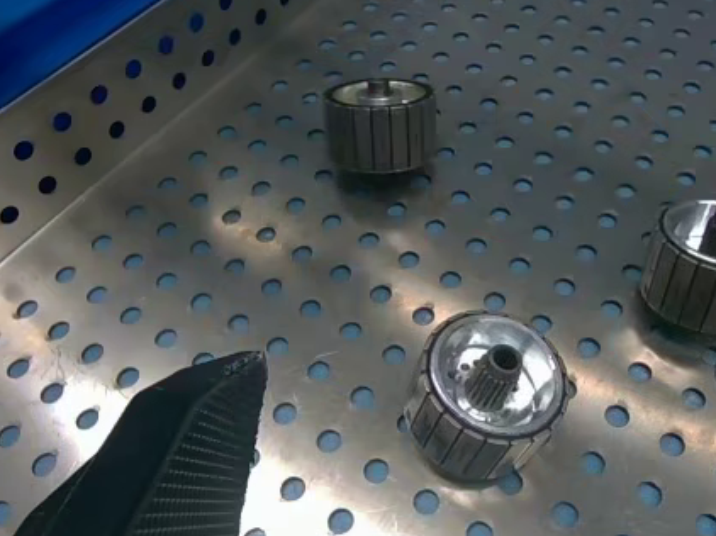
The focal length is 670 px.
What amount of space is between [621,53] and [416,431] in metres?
0.195

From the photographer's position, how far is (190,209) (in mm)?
248

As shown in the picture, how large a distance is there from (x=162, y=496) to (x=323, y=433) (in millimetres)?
130

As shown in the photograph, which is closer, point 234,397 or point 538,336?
point 234,397

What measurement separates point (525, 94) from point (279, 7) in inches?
4.48

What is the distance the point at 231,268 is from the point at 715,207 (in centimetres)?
15.6

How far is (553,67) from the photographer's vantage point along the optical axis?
279 millimetres

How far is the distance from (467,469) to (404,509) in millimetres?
21

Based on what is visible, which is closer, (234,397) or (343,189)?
(234,397)

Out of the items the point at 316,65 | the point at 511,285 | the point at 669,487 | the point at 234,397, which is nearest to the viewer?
the point at 234,397

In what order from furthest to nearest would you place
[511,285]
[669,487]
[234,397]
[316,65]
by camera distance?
[316,65] > [511,285] > [669,487] > [234,397]

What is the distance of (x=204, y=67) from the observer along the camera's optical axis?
0.279 metres

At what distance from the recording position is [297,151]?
261 mm

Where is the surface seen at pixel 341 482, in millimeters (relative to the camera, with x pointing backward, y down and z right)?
(-184, 59, -4)

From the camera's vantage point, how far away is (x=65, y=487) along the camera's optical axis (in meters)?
0.067

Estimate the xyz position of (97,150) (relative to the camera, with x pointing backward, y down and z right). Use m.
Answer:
(-0.253, -0.042, -0.094)

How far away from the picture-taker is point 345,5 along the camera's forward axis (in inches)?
12.40

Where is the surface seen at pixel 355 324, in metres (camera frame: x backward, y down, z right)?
(-0.214, 0.018, -0.001)

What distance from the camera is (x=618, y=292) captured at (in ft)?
0.692

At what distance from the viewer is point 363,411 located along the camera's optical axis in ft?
0.643

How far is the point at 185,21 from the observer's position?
0.857ft

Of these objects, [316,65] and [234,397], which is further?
[316,65]

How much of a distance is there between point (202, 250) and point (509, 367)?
118mm
